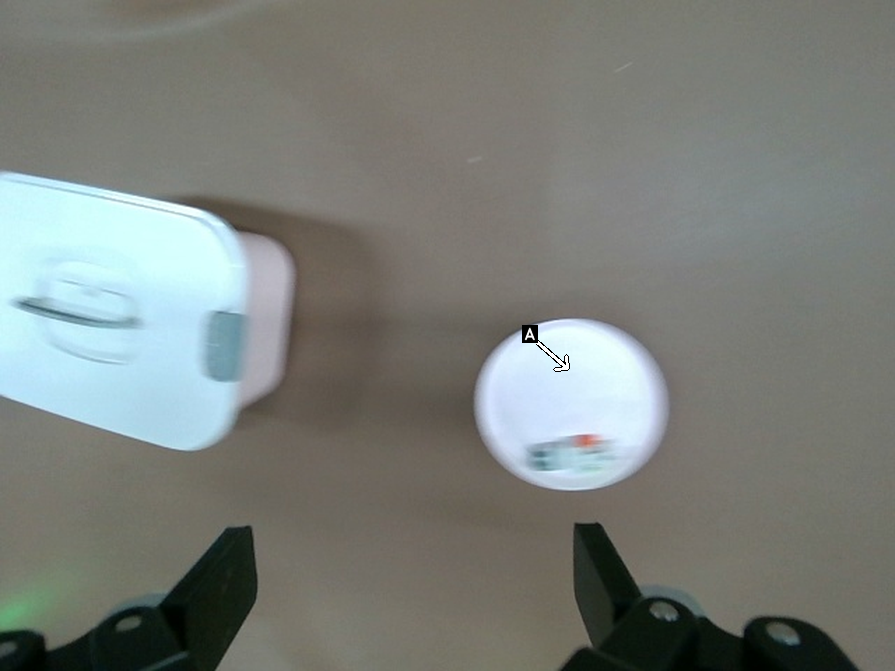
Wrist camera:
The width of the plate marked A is 20.0 cm.
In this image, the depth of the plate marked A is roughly 57.0 cm.
